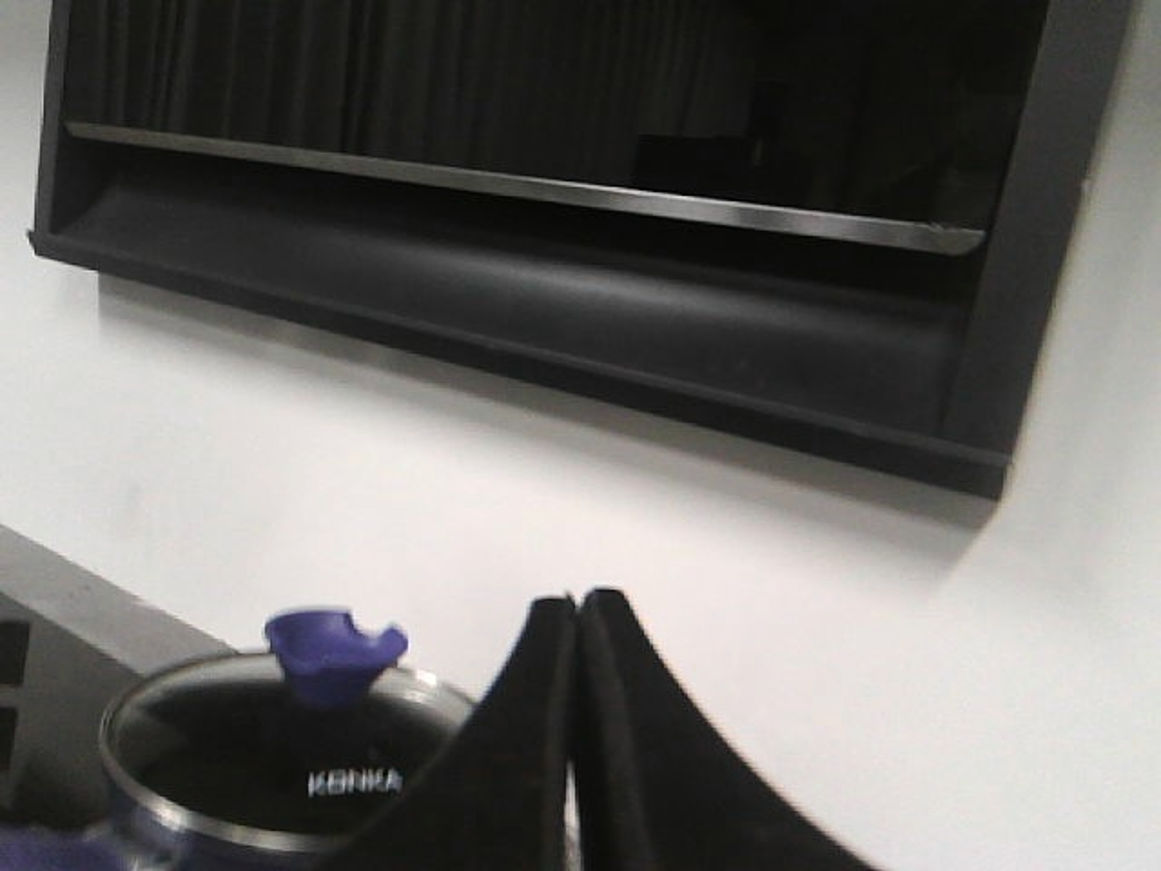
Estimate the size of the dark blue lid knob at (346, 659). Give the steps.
Physical size ≈ 4.8 cm
Edges: (278, 659), (396, 659)
Size in the image = 396 - 278 = 118 px
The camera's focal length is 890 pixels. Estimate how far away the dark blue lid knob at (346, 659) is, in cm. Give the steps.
Distance from the camera = focal length × physical size / size in the image = 890 × 4.8 / 118 = 36.2 cm
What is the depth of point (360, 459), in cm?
68.9
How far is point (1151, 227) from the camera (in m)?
0.455
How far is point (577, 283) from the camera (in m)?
0.555
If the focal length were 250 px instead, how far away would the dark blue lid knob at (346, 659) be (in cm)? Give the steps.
Distance from the camera = focal length × physical size / size in the image = 250 × 4.8 / 118 = 10.2 cm
